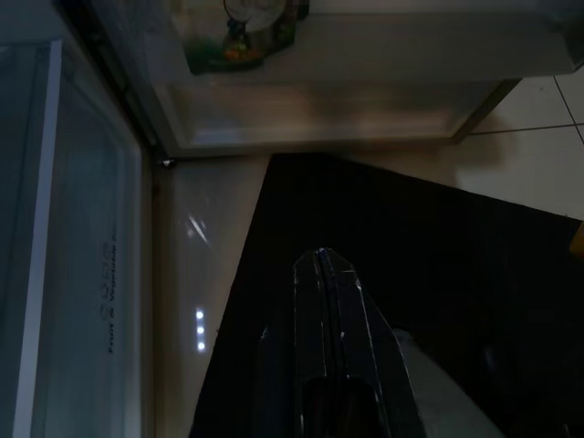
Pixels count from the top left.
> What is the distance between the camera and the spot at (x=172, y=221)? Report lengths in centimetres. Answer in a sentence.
From the lens, the spot at (x=172, y=221) is about 60.8 cm away.
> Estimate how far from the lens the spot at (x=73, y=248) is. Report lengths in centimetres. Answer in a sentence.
The depth of the spot at (x=73, y=248) is 36.3 cm.
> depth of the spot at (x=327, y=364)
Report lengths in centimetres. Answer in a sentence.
The spot at (x=327, y=364) is at a depth of 6.6 cm.
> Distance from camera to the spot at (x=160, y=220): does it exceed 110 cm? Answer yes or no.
no
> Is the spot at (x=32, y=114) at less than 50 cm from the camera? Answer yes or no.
yes
